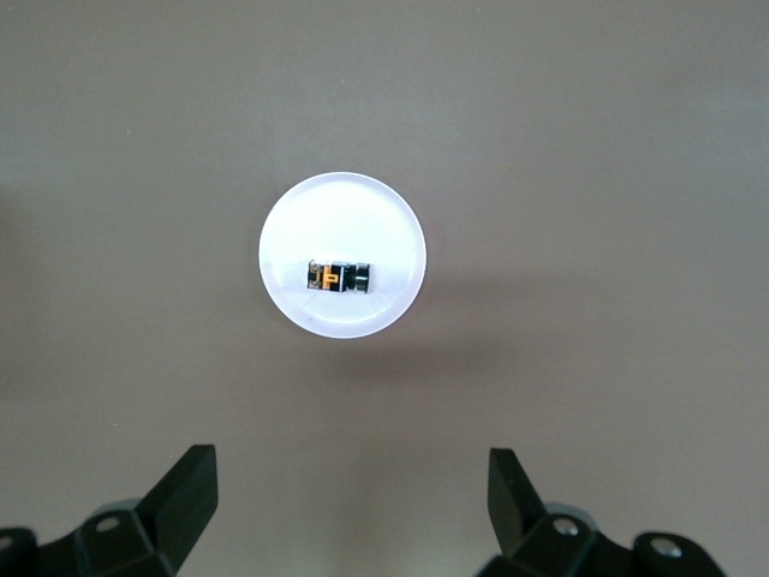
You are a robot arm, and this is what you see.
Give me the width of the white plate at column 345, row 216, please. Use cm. approximately 18.4 cm
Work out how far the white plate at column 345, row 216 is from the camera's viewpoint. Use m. approximately 0.523 m
